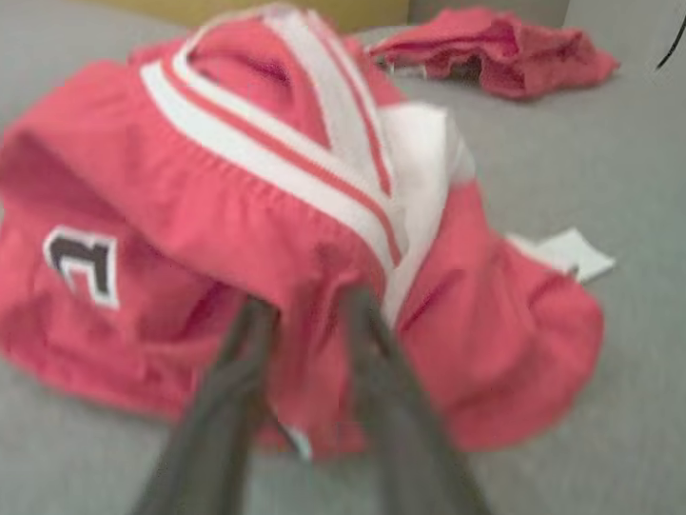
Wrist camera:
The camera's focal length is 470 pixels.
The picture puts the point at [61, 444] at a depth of 135 millimeters.
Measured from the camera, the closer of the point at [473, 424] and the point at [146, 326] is the point at [146, 326].
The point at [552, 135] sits 319 millimeters from the camera.
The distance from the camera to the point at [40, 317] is 146 millimeters.
